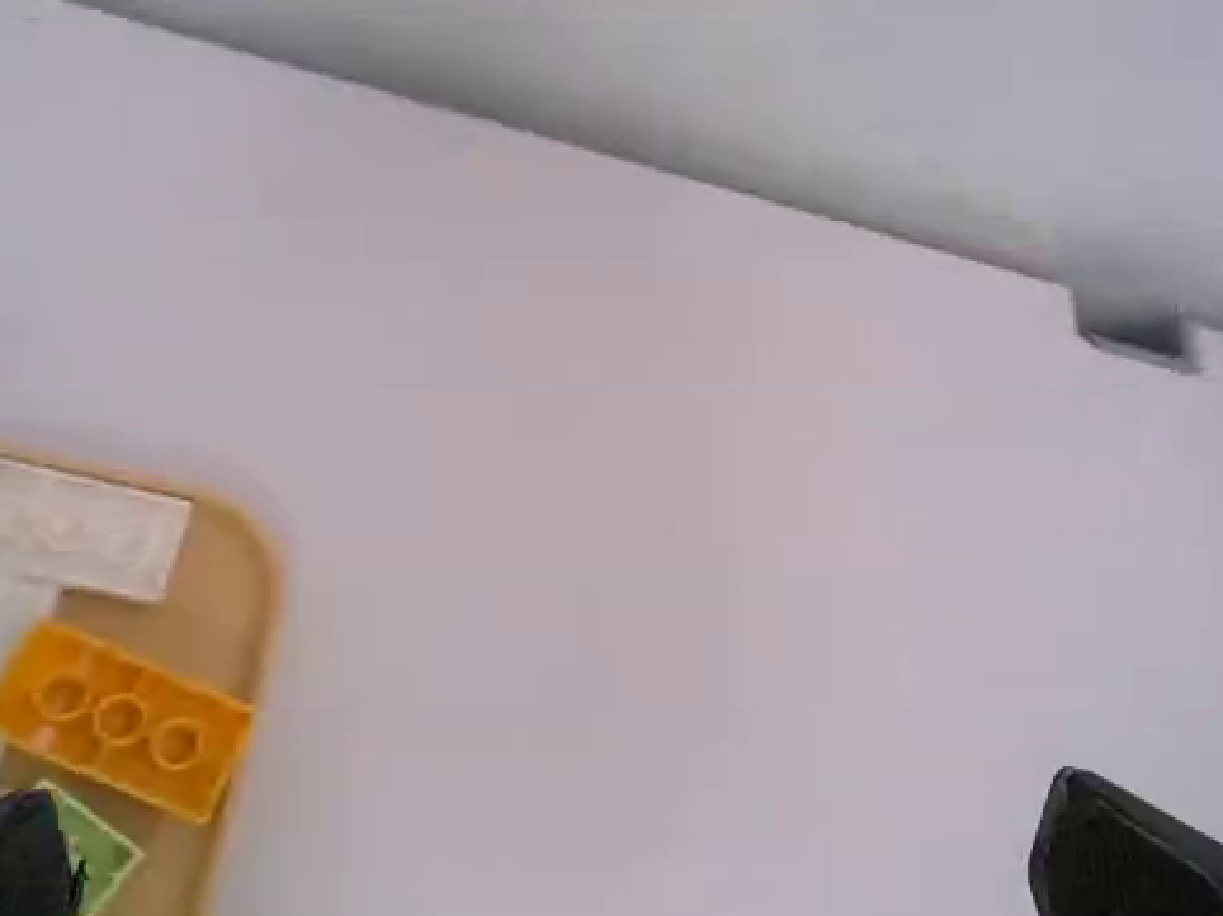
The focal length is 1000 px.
**Question:** Determine whether the orange-yellow block at (77, 699) is narrower than 2 in.
A. Yes
B. No
**Answer:** A. Yes

**Question:** how long the orange-yellow block at (77, 699) is?
A. 2.5 in
B. 1.2 in
C. 1.8 in
**Answer:** A. 2.5 in

**Question:** I'd like the distance from the camera to the orange-yellow block at (77, 699).
A. 3.4 in
B. 10.3 in
C. 4.9 in
D. 7.1 in
**Answer:** B. 10.3 in

